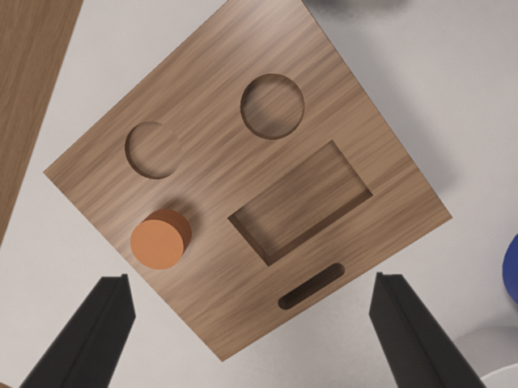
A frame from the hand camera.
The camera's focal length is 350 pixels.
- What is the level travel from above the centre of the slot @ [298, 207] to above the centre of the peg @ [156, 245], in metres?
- 0.090m.
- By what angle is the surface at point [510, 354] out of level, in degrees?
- 81°.
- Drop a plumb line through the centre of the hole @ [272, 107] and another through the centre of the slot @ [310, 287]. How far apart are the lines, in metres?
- 0.123m.
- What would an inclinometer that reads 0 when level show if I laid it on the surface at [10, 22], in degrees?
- 0°.
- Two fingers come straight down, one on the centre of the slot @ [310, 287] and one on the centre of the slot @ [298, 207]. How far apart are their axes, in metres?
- 0.059m.
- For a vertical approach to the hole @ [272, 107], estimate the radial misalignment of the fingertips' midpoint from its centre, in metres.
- 0.041m.
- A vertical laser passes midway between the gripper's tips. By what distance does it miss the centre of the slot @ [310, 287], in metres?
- 0.084m.
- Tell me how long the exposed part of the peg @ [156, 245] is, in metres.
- 0.021m.
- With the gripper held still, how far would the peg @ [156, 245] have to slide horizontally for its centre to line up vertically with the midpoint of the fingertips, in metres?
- 0.081m.
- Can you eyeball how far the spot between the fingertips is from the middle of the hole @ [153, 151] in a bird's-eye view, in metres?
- 0.076m.
